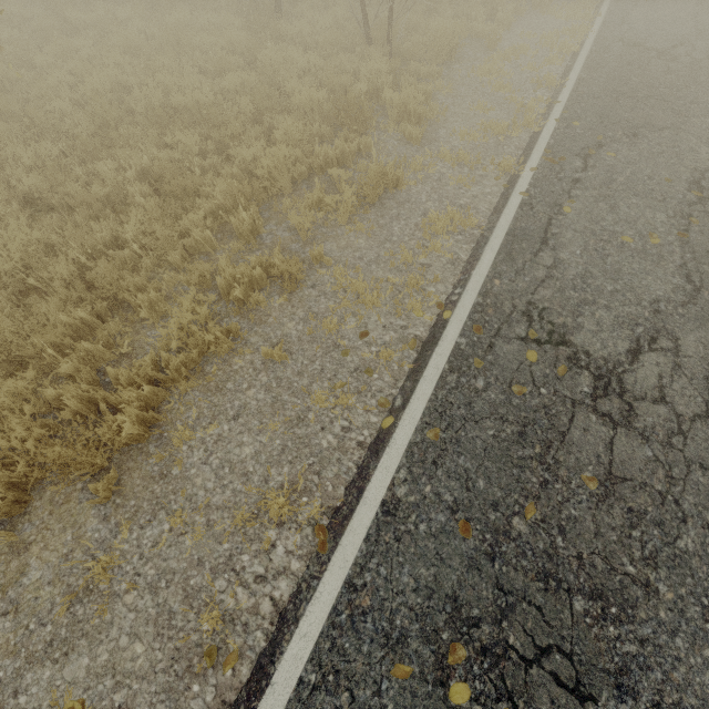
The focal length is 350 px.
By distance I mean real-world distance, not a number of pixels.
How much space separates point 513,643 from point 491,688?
33cm

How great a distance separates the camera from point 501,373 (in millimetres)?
3844

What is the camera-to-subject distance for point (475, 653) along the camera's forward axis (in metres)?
2.59

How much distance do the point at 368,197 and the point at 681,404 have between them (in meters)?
4.63

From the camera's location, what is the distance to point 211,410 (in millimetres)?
3809

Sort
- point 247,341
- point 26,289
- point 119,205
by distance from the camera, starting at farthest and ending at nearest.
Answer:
point 119,205
point 26,289
point 247,341

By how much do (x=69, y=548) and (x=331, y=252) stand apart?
14.3ft

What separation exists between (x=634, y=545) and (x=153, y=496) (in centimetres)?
423

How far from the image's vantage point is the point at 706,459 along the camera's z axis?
10.8ft

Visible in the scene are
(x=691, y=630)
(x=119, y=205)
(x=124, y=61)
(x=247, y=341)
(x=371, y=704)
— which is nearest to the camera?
(x=371, y=704)

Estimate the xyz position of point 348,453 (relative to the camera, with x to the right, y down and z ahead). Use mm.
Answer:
(-61, 988, 3531)

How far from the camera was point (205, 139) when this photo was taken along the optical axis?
6.73 m

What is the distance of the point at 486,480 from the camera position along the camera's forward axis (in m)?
3.24

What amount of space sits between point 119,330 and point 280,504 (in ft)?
9.89

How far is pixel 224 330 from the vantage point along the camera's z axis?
416cm

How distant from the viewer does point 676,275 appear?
14.9 feet

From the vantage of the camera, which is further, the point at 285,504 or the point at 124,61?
the point at 124,61

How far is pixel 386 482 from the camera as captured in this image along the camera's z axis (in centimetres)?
327

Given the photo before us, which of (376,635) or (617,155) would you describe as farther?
(617,155)

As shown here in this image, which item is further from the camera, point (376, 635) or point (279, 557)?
point (279, 557)

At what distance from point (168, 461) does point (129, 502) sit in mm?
465

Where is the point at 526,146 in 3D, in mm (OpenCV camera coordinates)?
(3166, -3818, 6516)

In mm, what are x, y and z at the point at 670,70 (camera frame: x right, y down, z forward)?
(7043, -6328, 7895)
